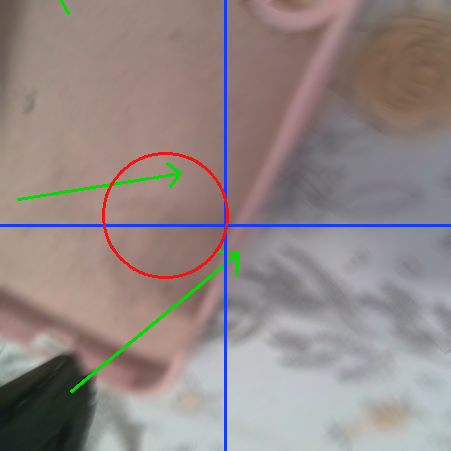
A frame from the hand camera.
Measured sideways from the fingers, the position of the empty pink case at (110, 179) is 5cm left.
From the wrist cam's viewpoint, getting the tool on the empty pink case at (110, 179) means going up.
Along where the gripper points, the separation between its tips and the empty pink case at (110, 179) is 3cm.
